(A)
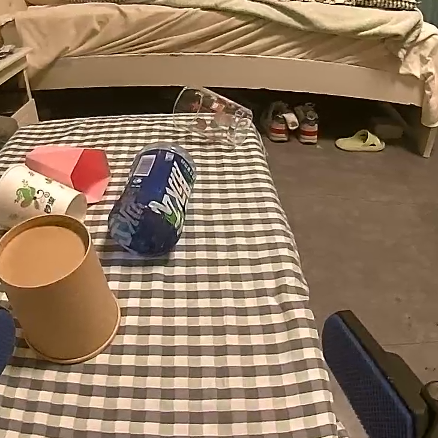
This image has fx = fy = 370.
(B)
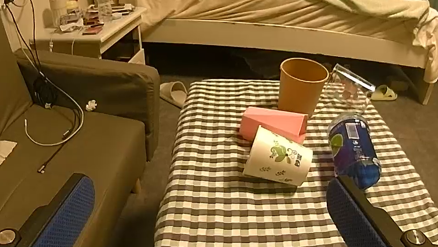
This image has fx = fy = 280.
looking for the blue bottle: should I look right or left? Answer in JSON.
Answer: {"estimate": "right"}
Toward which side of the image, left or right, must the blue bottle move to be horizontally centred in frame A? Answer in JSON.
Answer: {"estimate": "right"}
